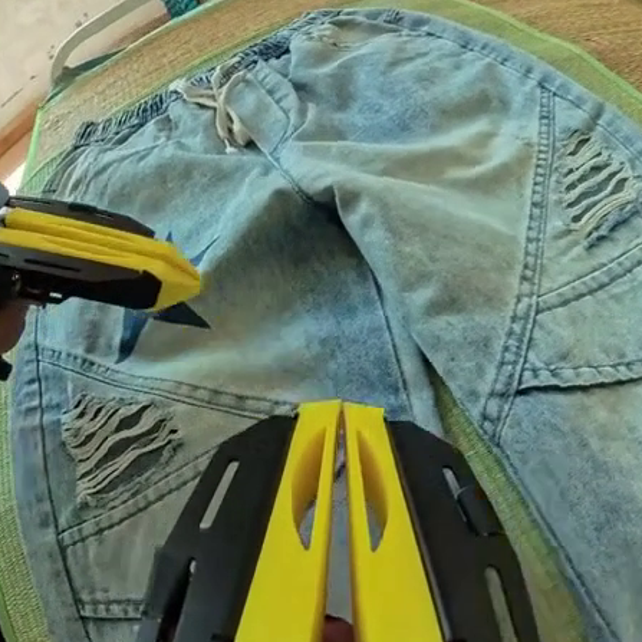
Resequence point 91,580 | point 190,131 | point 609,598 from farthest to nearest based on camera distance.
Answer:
point 190,131 → point 91,580 → point 609,598

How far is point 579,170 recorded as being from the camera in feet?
0.878

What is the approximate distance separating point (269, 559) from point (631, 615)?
0.212m

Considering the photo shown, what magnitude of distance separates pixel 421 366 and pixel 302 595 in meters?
0.180

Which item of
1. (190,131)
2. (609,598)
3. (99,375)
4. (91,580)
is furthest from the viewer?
(190,131)

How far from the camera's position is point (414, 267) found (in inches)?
9.52

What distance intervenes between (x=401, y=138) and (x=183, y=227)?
192 millimetres

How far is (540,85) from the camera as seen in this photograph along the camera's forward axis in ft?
1.056

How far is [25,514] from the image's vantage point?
0.245 m

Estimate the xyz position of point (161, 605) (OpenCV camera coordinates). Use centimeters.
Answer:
(-3.0, 4.9, 5.7)

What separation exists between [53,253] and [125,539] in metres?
0.180

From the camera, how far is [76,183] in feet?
1.388

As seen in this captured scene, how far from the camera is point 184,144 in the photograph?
393 millimetres

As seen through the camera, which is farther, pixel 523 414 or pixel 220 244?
pixel 220 244

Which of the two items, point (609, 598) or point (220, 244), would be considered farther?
point (220, 244)

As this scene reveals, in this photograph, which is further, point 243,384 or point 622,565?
point 243,384

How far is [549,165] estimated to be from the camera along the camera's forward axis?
10.80 inches

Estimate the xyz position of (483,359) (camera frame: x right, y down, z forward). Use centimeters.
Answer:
(9.1, 1.9, 21.6)

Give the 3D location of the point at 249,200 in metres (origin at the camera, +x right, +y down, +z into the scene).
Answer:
(-0.052, -0.090, 0.297)

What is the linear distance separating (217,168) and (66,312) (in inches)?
7.26

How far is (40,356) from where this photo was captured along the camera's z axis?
31.8 centimetres

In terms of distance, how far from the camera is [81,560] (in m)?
0.217

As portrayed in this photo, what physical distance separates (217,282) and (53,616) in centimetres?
27.4
